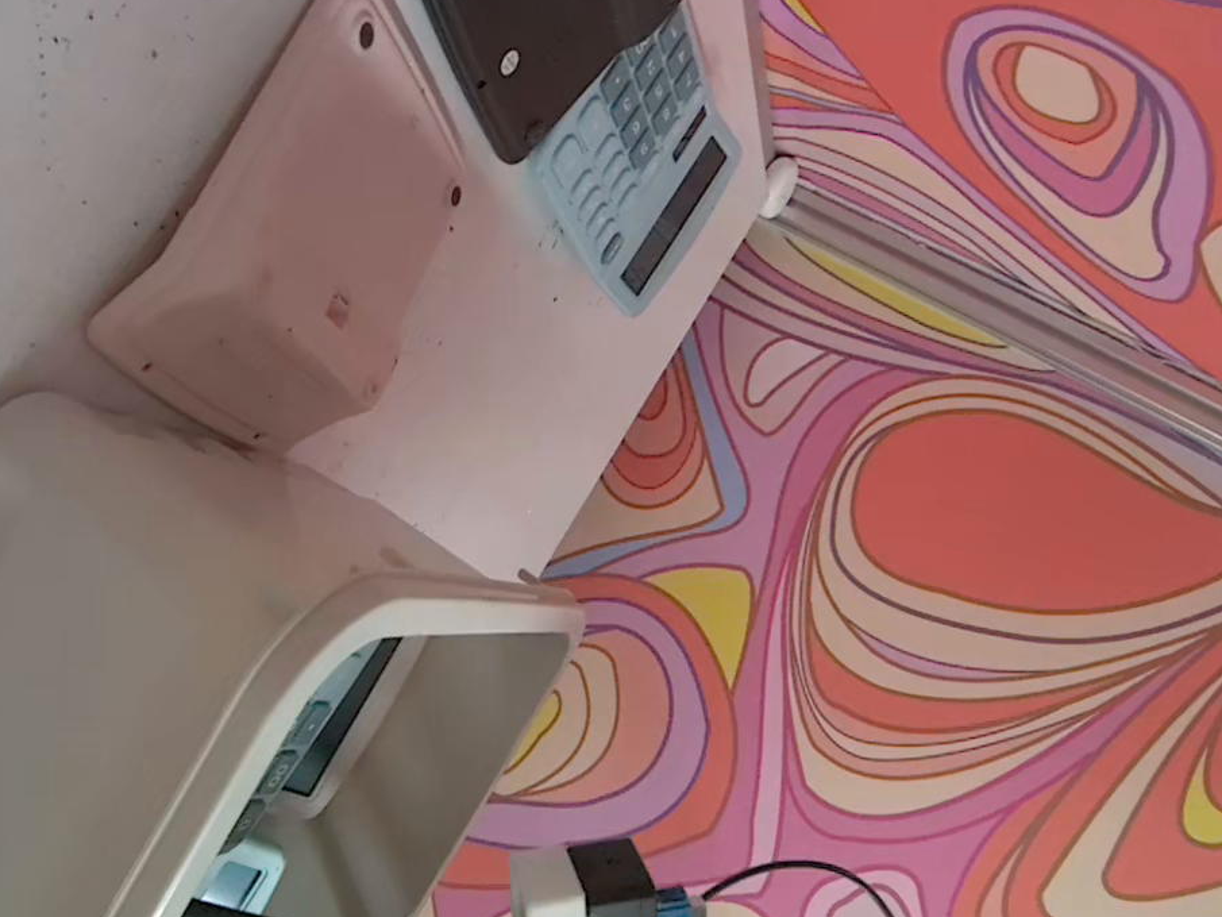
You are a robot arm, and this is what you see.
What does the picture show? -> A pale surface holds calculators and a whitish open bin with more inside, beside a floor with a colourful swirling pattern.
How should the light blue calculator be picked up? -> Slide the dark object off it first, then grip it gently by its side edges without pressing on the screen.
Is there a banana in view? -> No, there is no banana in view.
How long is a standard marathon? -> About 42.2 kilometres
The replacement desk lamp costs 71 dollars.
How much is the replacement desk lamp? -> 71 dollars
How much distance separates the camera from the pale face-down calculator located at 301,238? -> 30.0 cm.
